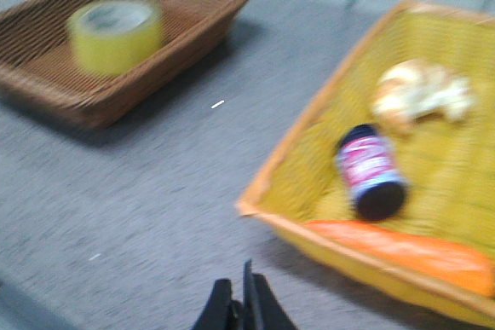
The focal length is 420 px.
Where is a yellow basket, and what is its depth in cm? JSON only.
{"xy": [452, 162], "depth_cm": 42.8}
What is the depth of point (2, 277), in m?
0.350
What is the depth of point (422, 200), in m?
0.390
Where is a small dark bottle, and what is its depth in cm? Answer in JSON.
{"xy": [377, 187], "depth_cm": 34.0}
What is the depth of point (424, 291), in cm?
26.4
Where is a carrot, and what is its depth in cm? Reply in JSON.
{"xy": [446, 260], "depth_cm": 29.8}
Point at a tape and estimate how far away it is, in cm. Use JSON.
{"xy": [113, 34], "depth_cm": 49.8}
